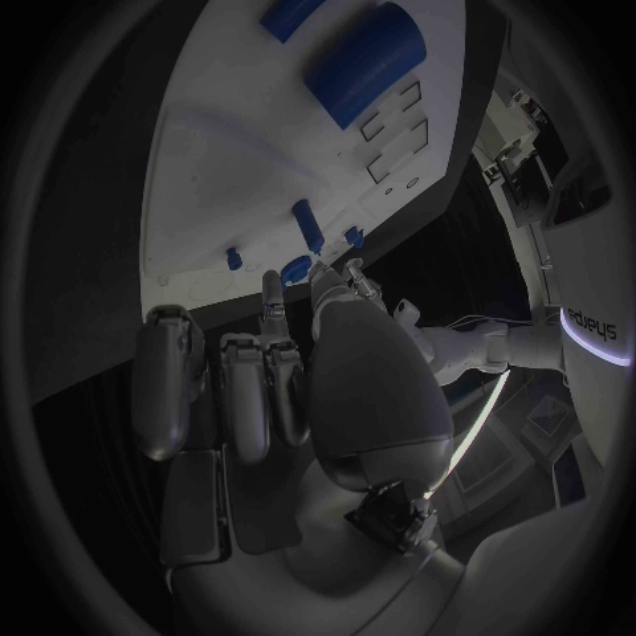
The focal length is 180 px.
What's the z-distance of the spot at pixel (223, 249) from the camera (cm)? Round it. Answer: I'd say 15 cm.
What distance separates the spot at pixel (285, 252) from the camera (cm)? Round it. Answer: The spot at pixel (285, 252) sits about 25 cm away.
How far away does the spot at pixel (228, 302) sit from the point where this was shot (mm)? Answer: 314 mm, roughly.
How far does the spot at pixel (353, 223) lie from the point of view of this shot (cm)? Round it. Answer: Depth: 28 cm.
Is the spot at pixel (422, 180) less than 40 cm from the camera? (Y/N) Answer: Y
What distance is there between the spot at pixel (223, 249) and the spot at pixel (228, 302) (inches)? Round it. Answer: Around 7 in, point to point.
